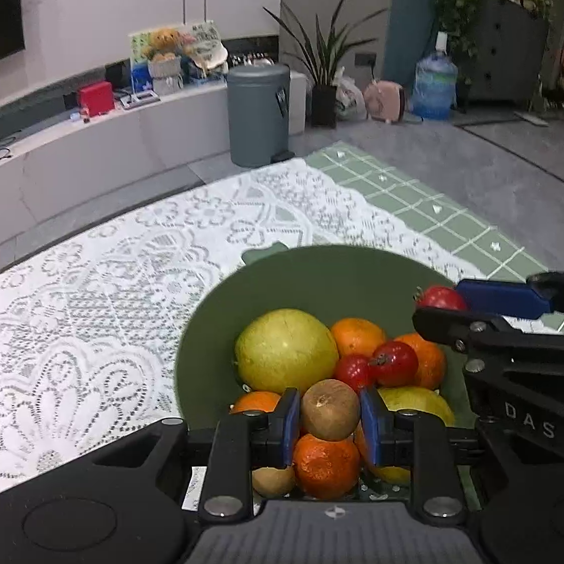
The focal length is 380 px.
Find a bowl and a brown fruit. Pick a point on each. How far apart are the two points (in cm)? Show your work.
Bowl: at (213, 325), depth ≈ 23.1 cm
Brown fruit: at (331, 408), depth ≈ 14.3 cm
Difference in the image plane ≈ 8.2 cm
Depth difference = 23.1 - 14.3 = 8.8 cm
Distance = √(difference in the image plane² + depth difference²) = √(8.2² + 8.8²) = 12.0 cm
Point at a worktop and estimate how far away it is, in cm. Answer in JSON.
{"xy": [57, 335], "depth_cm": 29.2}
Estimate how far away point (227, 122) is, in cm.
141.2
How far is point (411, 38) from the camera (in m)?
1.930
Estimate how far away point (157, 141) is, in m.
1.267
